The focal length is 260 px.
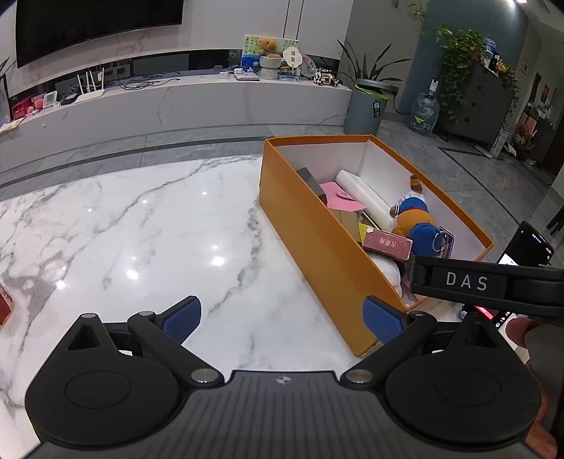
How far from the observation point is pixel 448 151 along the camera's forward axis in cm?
199.3

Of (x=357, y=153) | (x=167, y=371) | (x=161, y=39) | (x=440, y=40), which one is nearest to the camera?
(x=167, y=371)

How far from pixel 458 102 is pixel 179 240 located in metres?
2.72

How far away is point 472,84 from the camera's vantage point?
173.2cm

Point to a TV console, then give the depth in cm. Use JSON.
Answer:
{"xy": [176, 102], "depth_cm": 132.3}

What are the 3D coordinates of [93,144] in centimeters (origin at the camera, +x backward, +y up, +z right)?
(-126.1, 57.3, -118.5)

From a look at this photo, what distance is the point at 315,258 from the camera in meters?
0.30

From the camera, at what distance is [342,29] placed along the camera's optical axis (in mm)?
1461

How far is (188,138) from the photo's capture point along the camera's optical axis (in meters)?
1.39

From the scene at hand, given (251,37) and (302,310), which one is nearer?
(302,310)

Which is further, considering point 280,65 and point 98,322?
point 280,65

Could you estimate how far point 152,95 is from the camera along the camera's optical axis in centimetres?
122.7

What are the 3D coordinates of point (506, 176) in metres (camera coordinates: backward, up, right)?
(-2.057, 0.652, 2.435)

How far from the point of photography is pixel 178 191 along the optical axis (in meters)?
0.42

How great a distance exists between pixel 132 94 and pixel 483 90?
10.071ft

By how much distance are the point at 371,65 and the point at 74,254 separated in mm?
2091

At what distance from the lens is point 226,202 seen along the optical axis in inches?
16.30

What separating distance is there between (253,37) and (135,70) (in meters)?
0.80
